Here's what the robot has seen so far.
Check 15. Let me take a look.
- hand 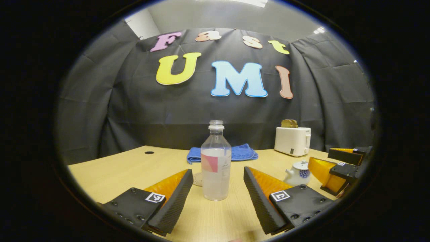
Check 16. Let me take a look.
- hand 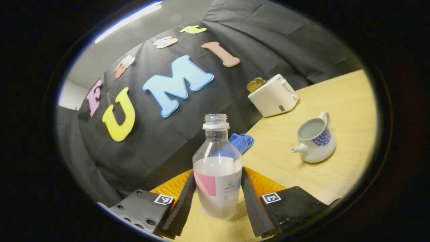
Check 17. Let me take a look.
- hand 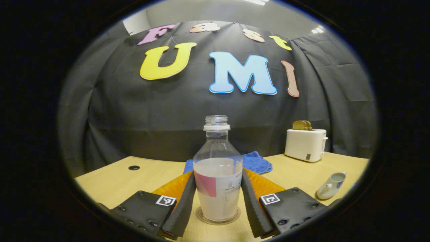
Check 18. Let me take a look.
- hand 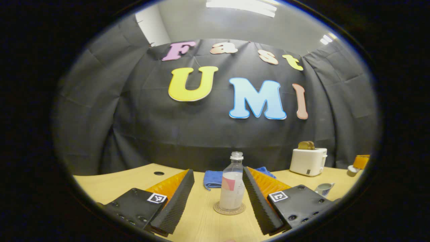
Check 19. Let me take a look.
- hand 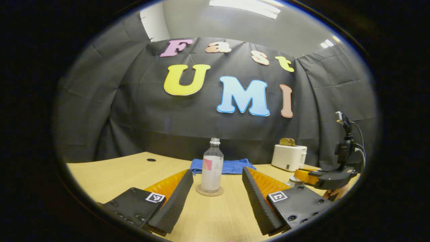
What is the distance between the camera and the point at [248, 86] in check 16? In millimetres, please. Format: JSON {"answer_mm": 551}
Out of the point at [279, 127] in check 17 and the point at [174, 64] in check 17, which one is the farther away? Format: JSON {"answer": "point at [279, 127] in check 17"}
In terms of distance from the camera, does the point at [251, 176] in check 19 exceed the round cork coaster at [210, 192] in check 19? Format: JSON {"answer": false}
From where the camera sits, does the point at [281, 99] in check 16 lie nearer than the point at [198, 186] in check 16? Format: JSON {"answer": false}
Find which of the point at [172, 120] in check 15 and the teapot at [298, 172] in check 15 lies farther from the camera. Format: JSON {"answer": "point at [172, 120] in check 15"}
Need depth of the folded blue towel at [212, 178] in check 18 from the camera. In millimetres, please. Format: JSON {"answer_mm": 430}
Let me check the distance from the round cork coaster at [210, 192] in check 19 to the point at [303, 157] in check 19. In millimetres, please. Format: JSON {"answer_mm": 553}
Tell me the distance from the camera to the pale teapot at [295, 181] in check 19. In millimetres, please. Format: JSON {"answer_mm": 213}
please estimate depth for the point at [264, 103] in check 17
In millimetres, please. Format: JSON {"answer_mm": 524}
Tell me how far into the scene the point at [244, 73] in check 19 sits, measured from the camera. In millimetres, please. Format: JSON {"answer_mm": 737}
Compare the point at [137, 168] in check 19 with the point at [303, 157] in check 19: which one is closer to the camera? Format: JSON {"answer": "point at [137, 168] in check 19"}
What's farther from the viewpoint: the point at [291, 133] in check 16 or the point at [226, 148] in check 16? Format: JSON {"answer": "point at [291, 133] in check 16"}
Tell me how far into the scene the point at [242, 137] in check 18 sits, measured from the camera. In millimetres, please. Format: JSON {"answer_mm": 590}
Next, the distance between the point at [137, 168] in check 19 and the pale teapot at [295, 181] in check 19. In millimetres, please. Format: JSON {"answer_mm": 627}
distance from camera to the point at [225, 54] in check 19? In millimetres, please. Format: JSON {"answer_mm": 747}
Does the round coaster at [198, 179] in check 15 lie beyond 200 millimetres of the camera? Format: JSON {"answer": true}
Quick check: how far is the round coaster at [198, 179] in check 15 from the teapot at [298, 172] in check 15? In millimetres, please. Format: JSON {"answer_mm": 291}
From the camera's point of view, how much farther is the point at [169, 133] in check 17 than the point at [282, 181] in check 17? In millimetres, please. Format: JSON {"answer_mm": 226}
